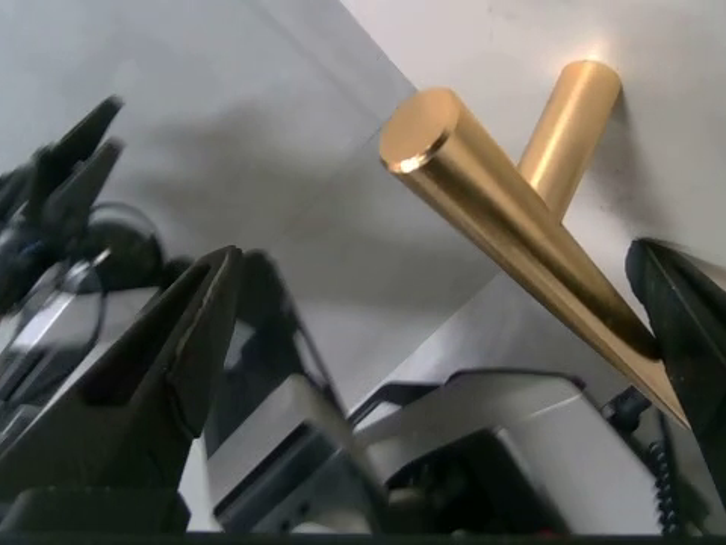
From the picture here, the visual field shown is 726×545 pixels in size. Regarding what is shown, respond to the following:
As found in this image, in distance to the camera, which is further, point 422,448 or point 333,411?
point 422,448

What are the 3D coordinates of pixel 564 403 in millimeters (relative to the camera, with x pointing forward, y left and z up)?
(595, -252, -163)

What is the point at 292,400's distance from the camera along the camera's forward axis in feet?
1.49

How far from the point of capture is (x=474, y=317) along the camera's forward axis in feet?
3.08

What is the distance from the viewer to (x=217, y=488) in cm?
46.4

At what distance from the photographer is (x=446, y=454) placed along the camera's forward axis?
626 mm

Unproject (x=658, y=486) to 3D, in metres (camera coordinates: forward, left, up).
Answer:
(0.541, -0.342, -0.248)

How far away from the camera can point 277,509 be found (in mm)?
450

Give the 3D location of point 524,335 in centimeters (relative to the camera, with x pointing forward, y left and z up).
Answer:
(84.4, -28.3, -11.0)

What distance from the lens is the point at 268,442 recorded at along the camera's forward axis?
0.45 m

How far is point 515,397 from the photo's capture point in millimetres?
625

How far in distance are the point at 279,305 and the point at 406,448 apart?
11.03 inches

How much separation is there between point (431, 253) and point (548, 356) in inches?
10.34

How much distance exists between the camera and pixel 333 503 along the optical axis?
0.44 meters

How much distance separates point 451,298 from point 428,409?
0.30 meters

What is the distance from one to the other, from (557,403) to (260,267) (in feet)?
1.30

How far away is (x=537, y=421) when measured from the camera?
603 millimetres

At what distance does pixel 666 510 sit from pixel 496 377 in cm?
24.3

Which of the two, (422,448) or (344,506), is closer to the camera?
(344,506)

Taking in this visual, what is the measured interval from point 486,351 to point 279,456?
0.54m
